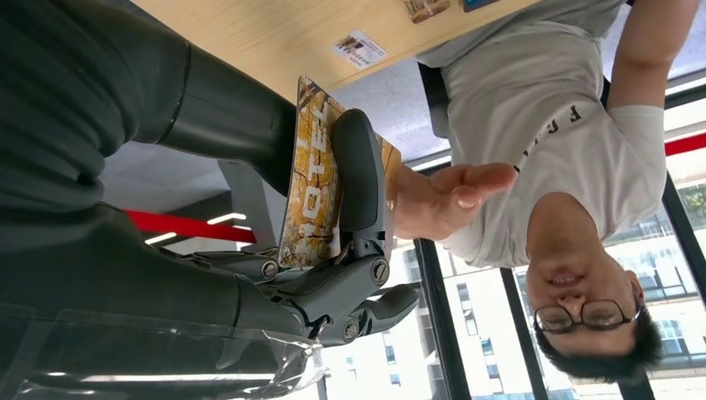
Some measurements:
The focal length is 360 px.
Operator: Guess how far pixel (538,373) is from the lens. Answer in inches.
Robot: Somewhere near 111.5 inches.
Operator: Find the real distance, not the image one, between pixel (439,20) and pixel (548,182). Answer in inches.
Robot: Looks like 15.5 inches.
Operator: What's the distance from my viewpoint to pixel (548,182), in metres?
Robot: I'd estimate 0.696 metres.
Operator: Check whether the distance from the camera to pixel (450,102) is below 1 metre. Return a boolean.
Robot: true
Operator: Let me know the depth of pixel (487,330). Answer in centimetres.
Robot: I'd say 304.7 centimetres.
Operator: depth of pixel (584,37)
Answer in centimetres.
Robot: The depth is 70.6 centimetres.
